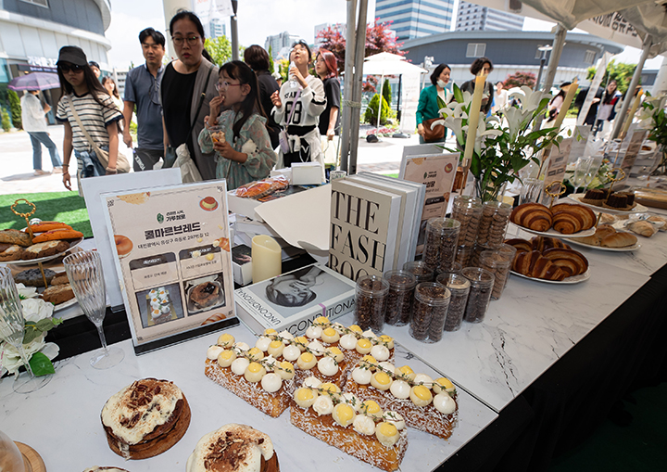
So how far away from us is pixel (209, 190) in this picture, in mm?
around 752mm
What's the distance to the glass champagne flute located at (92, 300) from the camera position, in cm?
around 68.9cm
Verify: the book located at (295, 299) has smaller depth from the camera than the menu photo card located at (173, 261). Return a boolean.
false
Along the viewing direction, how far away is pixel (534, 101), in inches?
around 37.9in
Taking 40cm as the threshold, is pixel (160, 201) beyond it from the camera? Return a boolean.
true
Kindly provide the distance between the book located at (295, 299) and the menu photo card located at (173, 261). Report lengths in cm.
around 26.3cm
